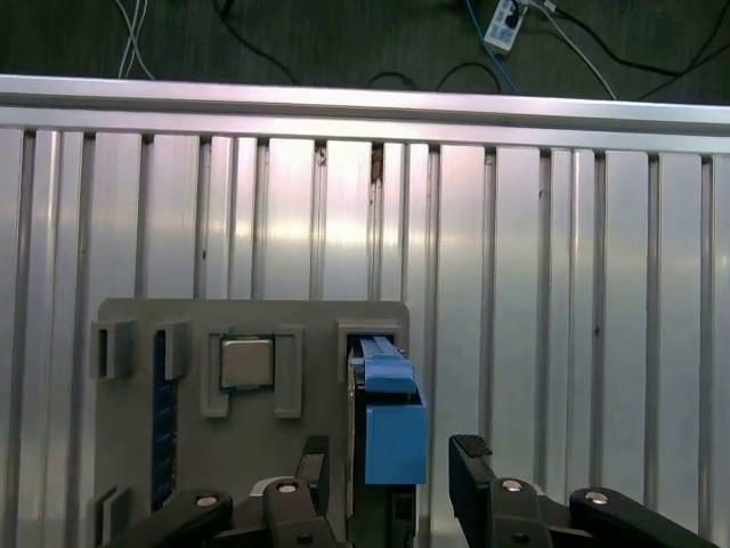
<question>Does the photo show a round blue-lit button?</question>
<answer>no</answer>
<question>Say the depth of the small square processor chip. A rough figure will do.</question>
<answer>about 0.29m</answer>
